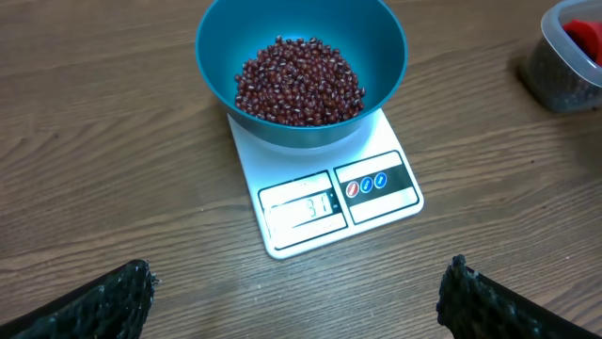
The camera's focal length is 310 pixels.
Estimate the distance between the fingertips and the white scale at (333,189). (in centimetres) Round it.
Approx. 19 cm
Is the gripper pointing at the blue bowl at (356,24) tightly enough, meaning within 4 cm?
No
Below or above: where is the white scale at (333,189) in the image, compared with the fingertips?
Above
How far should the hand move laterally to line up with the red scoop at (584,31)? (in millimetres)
Right 312 mm
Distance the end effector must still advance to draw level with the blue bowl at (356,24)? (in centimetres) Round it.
Approx. 25 cm
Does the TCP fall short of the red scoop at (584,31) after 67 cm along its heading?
No
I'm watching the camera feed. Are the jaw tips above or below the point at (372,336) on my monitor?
Above
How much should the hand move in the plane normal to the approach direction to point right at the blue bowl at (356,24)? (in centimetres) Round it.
Right 5 cm and up 7 cm
